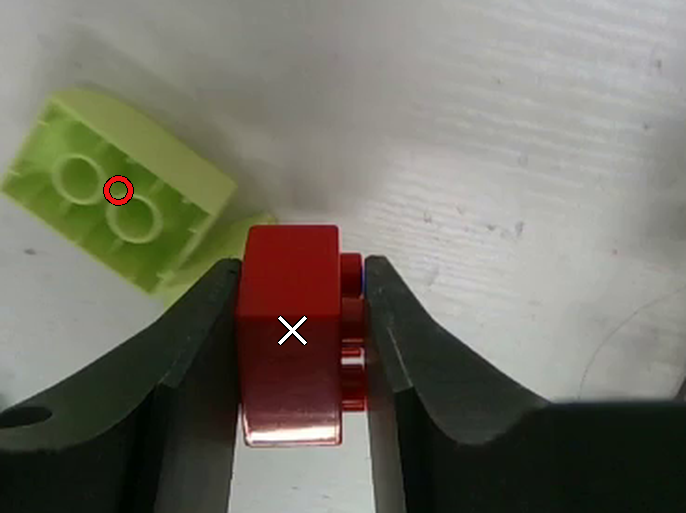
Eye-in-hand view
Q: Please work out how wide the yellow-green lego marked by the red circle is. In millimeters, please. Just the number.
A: 48
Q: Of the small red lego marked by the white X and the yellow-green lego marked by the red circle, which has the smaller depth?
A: small red lego
